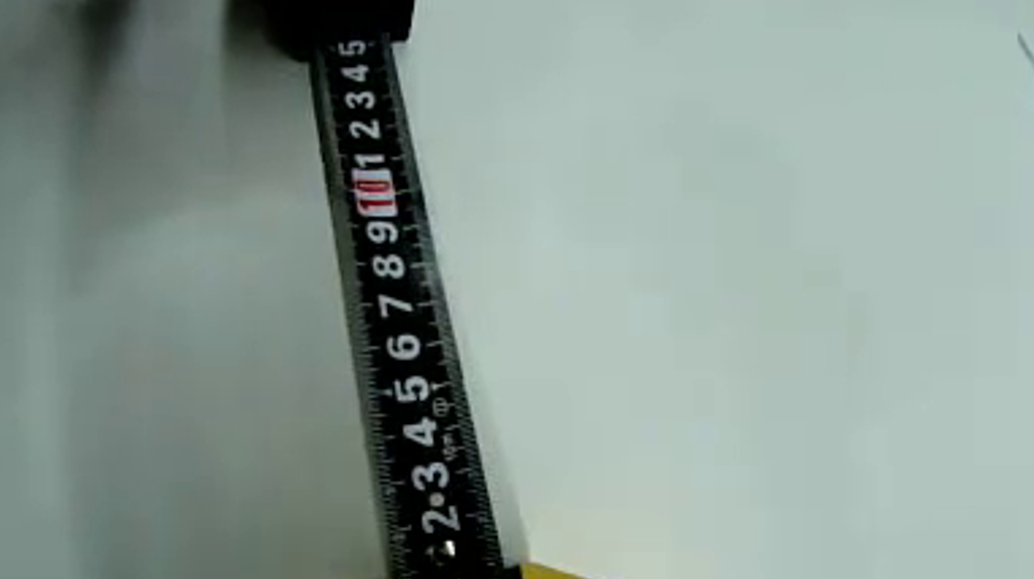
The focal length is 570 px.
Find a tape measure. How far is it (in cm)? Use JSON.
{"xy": [434, 499], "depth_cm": 11.1}
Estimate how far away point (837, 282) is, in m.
0.144
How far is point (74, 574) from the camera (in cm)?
11.9
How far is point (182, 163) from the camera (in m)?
0.153
